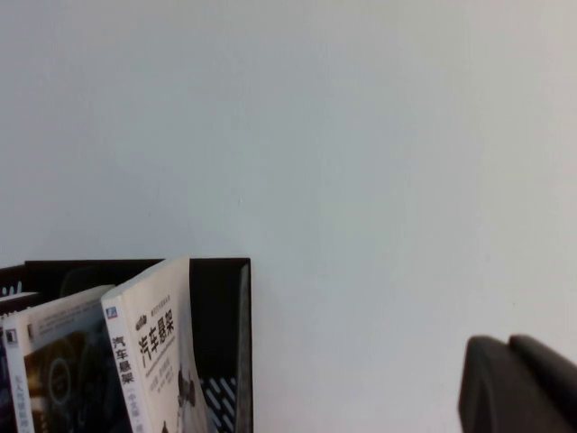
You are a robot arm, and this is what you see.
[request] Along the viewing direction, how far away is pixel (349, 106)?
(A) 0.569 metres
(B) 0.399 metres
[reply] A
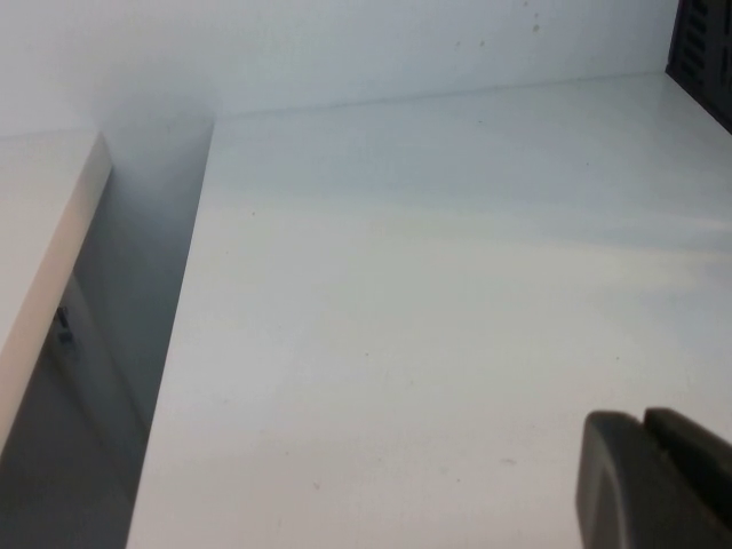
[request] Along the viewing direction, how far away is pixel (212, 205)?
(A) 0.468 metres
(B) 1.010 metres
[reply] A
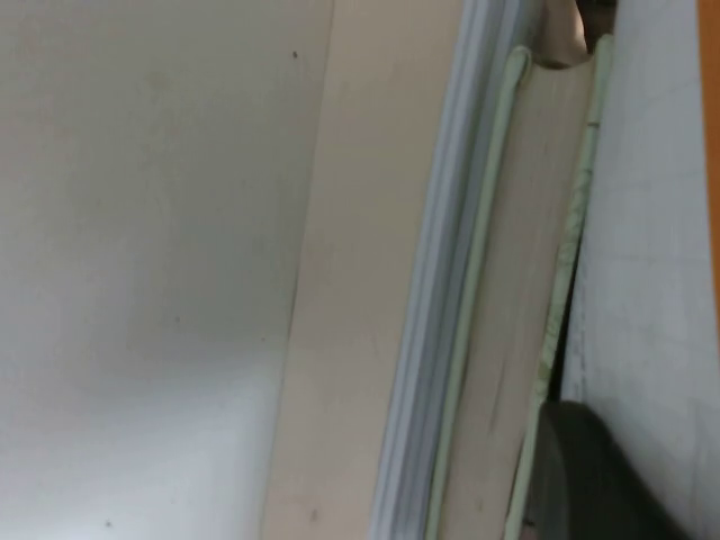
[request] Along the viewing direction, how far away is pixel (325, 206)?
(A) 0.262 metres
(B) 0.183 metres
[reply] B
